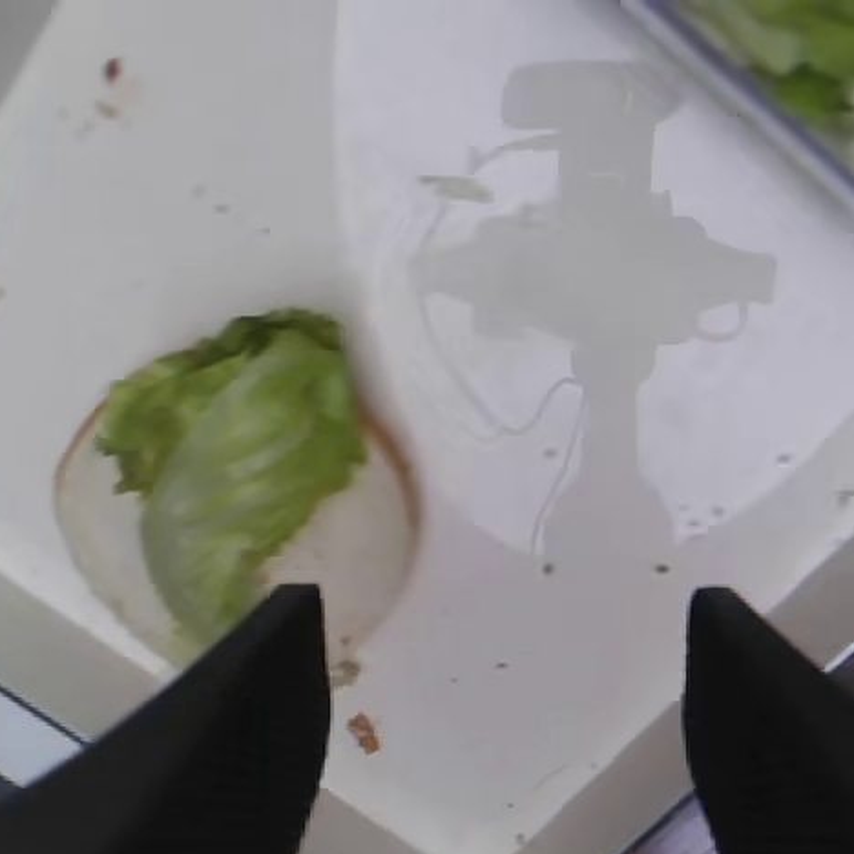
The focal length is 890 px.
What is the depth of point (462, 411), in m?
0.229
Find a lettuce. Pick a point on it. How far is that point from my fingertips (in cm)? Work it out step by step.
Where the fingertips would meet: at (507, 656), depth ≈ 11.9 cm
Lettuce: at (234, 433), depth ≈ 20.0 cm
Forward = object depth - fingertip depth = 20.0 - 11.9 = 8.1 cm
Right of the fingertips ≈ -6.1 cm
Down from the fingertips ≈ -2.8 cm
Total distance = √(forward² + right² + down²) = √(8.1² + (-6.1)² + (-2.8)²) = 10.5 cm
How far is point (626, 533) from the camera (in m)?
0.237
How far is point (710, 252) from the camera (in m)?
0.211
